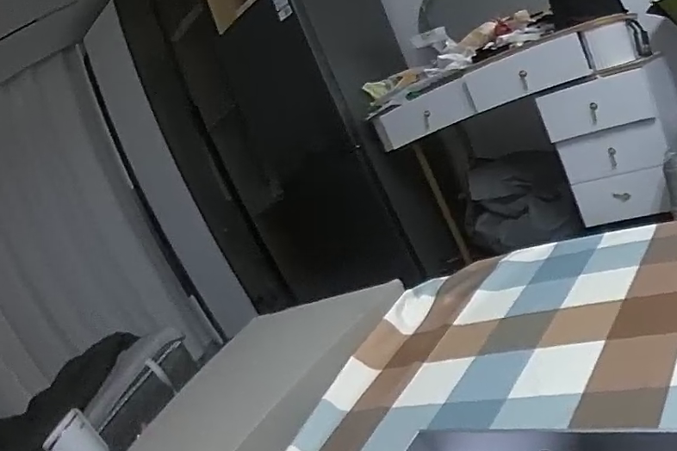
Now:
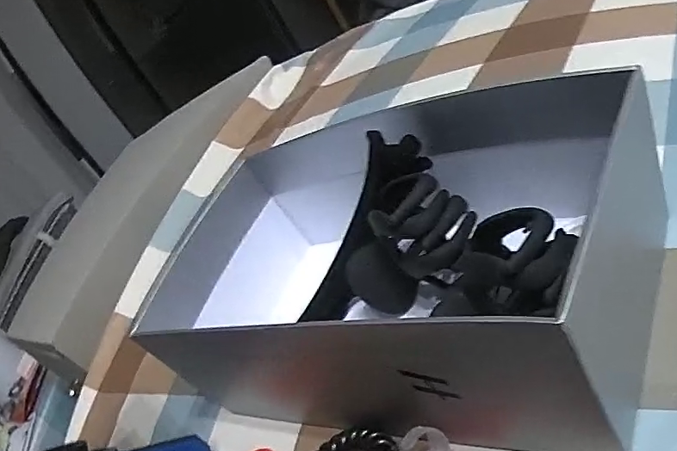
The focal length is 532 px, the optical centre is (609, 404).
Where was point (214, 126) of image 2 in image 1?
[353, 342]
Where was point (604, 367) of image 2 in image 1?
out of view
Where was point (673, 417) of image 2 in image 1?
out of view
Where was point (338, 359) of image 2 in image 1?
out of view
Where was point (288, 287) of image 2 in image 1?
out of view
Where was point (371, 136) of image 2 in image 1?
out of view
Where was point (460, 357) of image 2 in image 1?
out of view
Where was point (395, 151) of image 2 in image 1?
out of view
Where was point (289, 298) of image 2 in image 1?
out of view
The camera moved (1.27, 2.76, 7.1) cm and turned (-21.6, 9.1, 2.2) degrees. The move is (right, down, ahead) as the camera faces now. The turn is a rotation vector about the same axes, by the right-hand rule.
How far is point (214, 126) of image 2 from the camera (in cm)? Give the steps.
In image 1: (353, 342)
Lens distortion: too large to triangulate
Depth ≈ 33.8 cm
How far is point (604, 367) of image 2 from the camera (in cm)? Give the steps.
In image 1: out of view, so can't triangulate
Depth ≈ 11.6 cm
